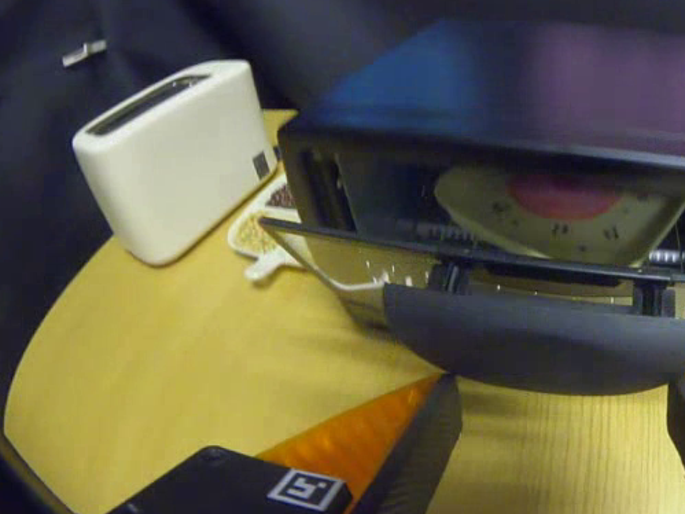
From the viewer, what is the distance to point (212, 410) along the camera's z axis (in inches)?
12.04

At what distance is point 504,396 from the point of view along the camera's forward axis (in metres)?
0.254

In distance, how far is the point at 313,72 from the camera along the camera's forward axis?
2.507 feet

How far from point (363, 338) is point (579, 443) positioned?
0.166m

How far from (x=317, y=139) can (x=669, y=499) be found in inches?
10.85

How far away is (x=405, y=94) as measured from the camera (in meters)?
0.205

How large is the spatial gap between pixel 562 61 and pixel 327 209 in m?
0.167

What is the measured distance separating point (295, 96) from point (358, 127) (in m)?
0.696

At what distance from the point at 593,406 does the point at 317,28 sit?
2.476 ft

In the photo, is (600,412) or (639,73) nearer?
(639,73)

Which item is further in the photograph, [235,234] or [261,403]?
[235,234]

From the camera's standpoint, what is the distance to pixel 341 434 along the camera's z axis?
0.120 meters

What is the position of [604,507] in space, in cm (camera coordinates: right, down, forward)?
(11.5, 16.3, 18.0)

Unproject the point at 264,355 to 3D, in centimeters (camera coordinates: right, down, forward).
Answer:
(-6.5, 8.2, 33.4)

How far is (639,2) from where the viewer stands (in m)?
0.460

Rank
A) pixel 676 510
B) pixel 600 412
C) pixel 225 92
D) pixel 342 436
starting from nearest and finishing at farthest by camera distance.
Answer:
pixel 342 436, pixel 676 510, pixel 600 412, pixel 225 92

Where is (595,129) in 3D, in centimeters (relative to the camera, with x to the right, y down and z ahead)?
(9.5, -5.7, 14.7)

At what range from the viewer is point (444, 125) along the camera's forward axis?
0.559 ft

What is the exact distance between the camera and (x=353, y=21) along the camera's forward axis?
67.2cm

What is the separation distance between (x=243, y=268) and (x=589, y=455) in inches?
12.81

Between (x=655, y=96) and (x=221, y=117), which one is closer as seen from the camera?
(x=655, y=96)

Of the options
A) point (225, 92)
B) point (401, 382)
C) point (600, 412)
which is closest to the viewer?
point (600, 412)

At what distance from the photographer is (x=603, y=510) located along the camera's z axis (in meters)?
0.179
